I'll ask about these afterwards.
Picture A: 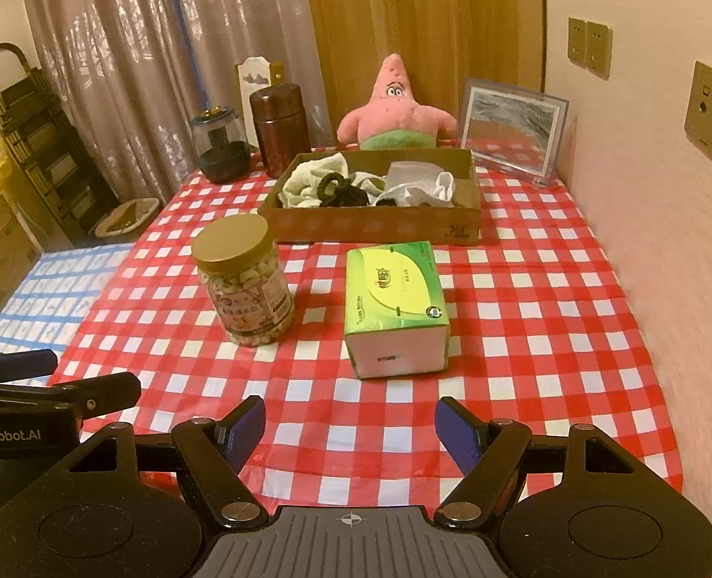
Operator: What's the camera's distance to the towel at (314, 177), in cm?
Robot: Close to 57.4 cm.
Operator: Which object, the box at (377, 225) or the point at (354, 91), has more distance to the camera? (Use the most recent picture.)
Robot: My answer is the point at (354, 91).
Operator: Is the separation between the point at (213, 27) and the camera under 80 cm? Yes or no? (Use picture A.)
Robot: no
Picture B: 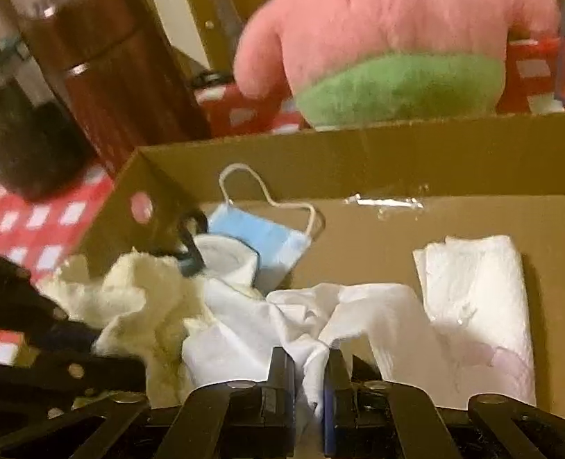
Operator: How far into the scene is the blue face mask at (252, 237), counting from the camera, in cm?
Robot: Around 36.6 cm.
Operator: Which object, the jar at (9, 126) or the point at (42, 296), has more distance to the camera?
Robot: That would be the jar at (9, 126).
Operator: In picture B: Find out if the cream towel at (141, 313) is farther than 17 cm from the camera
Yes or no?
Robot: yes
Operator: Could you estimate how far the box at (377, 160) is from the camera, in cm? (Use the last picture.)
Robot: About 32.5 cm from the camera.
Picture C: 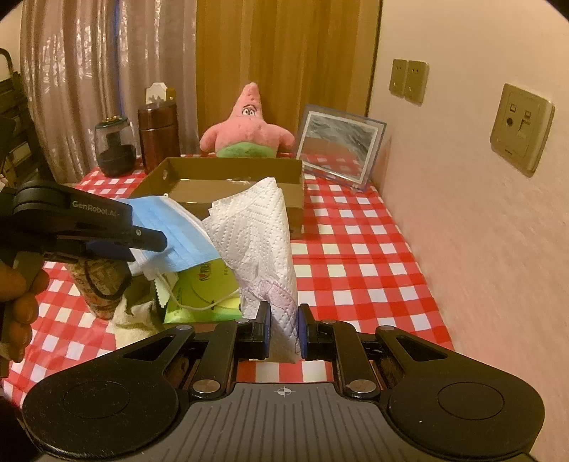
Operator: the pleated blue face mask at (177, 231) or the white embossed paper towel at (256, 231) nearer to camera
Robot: Pretty sure it's the white embossed paper towel.
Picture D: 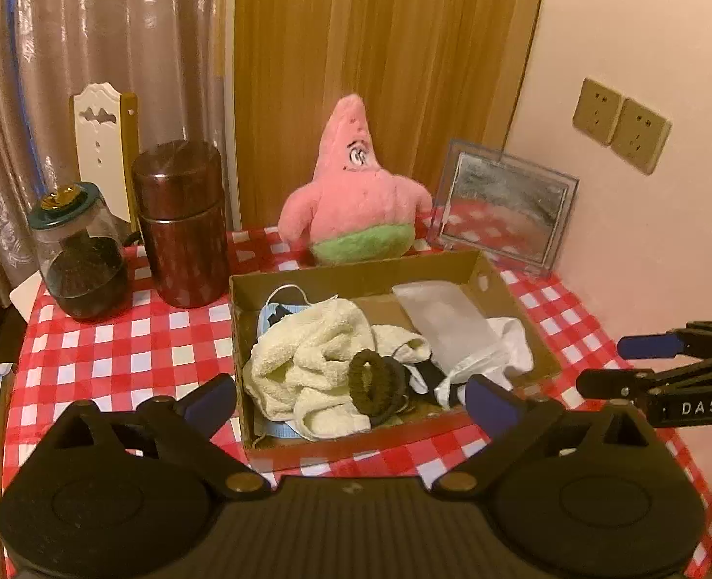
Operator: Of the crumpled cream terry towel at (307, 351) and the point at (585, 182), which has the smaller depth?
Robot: Closer: the crumpled cream terry towel at (307, 351)
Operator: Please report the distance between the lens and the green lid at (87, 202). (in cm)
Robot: I'd say 33.4 cm.
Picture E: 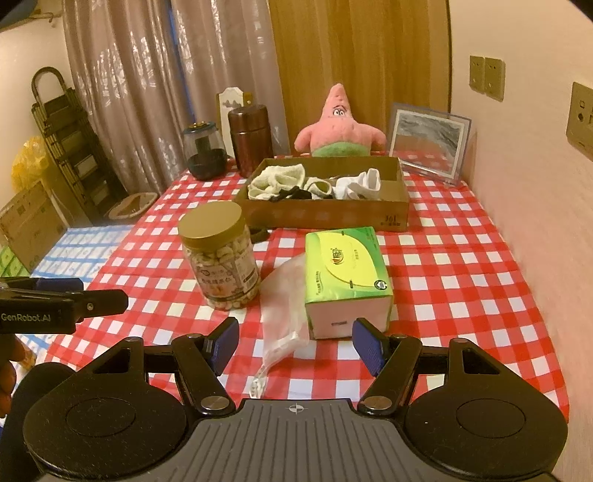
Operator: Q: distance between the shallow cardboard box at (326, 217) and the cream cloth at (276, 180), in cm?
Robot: Around 12.6 cm.
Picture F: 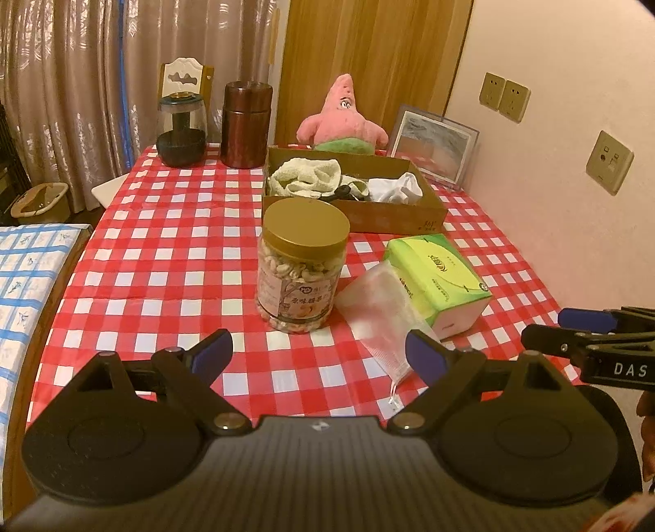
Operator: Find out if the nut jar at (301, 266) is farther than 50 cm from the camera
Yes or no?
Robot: no
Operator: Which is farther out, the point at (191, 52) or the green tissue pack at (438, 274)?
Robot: The point at (191, 52), I'd say.
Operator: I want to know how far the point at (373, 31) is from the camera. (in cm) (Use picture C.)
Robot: About 53.1 cm from the camera.
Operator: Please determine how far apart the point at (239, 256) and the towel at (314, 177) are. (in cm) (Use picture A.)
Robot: Just about 25.0 cm.
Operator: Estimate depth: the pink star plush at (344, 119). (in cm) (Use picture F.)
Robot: The depth is 66.2 cm.
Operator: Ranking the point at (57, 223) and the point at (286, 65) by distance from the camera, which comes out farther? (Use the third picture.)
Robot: The point at (286, 65) is further.
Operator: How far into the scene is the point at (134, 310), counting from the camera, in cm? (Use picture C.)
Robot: The point at (134, 310) sits about 28.4 cm away.
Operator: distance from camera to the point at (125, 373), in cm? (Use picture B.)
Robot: About 21.3 cm.
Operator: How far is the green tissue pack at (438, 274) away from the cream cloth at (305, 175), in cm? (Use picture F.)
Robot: Approximately 28.2 cm.
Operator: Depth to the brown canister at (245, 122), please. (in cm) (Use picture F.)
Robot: About 60.9 cm from the camera.
